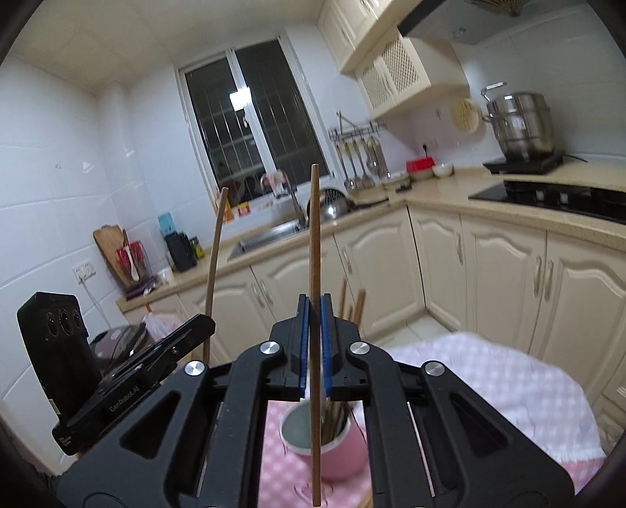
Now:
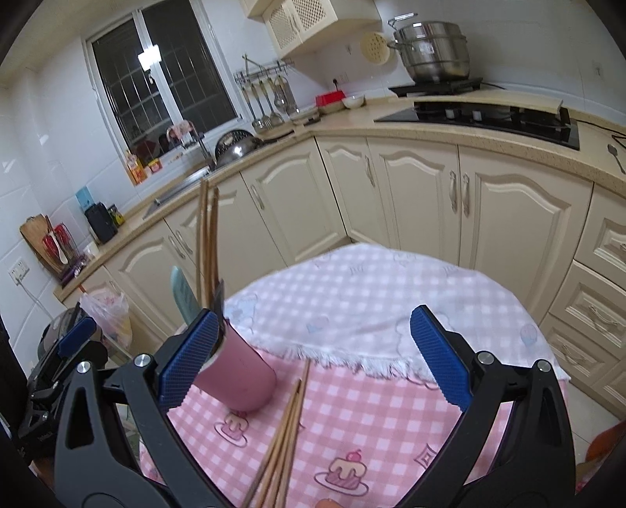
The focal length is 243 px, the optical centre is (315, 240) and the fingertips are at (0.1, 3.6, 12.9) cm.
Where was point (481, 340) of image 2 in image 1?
[549, 428]
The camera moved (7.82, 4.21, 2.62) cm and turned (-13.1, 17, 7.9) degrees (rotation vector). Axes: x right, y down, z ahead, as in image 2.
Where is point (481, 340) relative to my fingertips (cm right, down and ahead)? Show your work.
In image 1: (549, 428)
Lens distortion: too large to triangulate
Depth ≈ 20.7 cm
Right of the camera ≈ 18.5 cm
Down from the camera ≈ 11.1 cm
From the fingertips = (right, down, depth) - fingertips = (18.5, 11.1, 20.7) - (0.1, 3.6, 12.9) = (18.4, 7.5, 7.8) cm
Is that point where the fingertips would close? no
